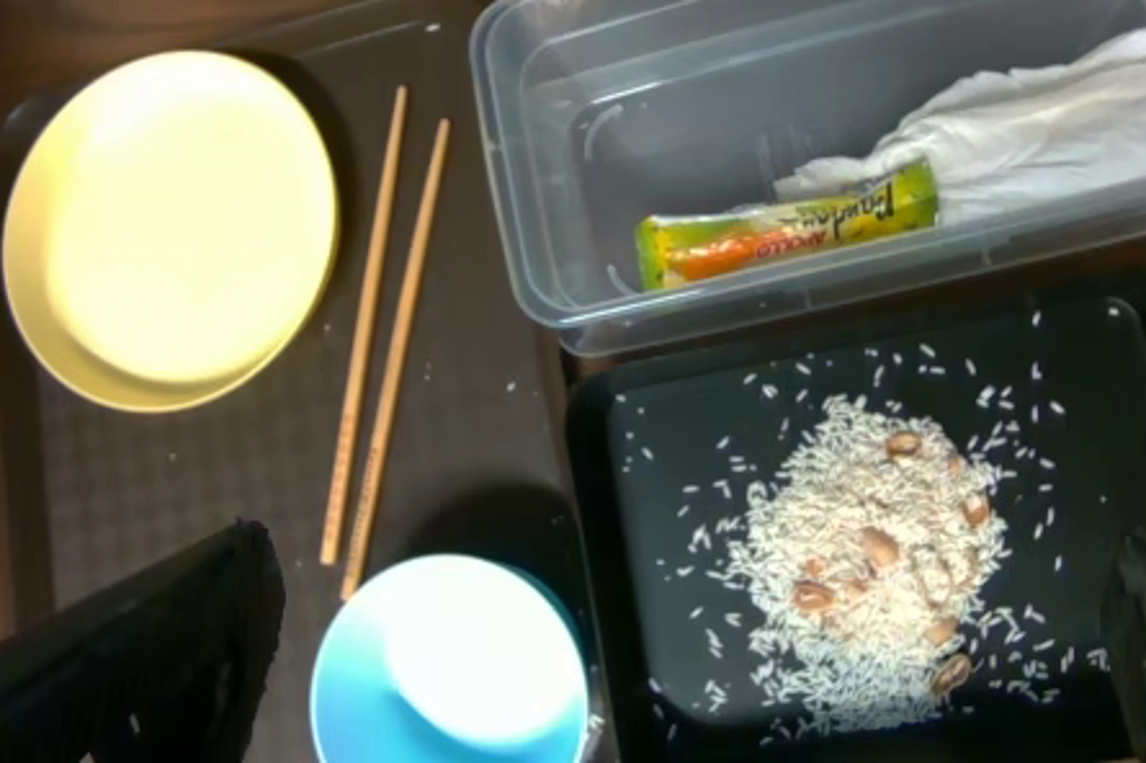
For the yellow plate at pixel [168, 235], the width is 18.7 cm.
